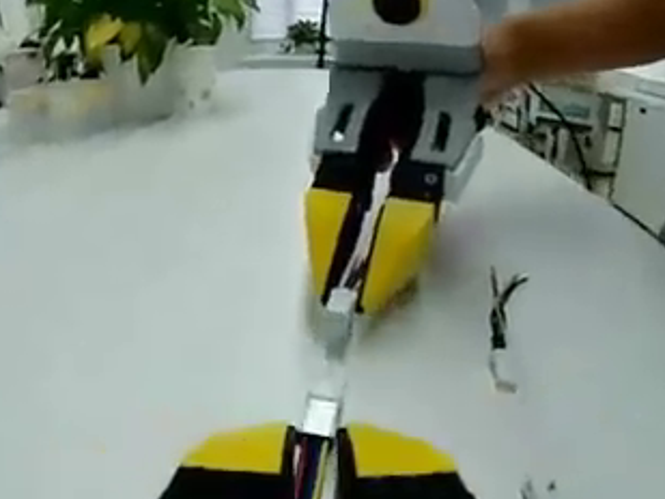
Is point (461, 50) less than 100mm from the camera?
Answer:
No
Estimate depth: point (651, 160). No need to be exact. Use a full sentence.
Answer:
The depth at point (651, 160) is 2150mm.
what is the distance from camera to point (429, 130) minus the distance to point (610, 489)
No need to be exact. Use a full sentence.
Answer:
The depth offset of point (429, 130) relative to point (610, 489) is 95mm.
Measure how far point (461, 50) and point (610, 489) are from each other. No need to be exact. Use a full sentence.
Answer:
A straight line from point (461, 50) to point (610, 489) would be 200mm long.
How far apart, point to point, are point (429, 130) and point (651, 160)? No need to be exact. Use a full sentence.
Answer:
In the real scene, point (429, 130) and point (651, 160) are separated by 2708mm, point to point.
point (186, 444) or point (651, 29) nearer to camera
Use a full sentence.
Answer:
Depth-wise, of point (186, 444) and point (651, 29), the nearer is point (186, 444).
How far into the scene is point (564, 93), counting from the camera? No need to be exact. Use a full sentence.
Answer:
Point (564, 93) appears at a camera distance of 2697mm.
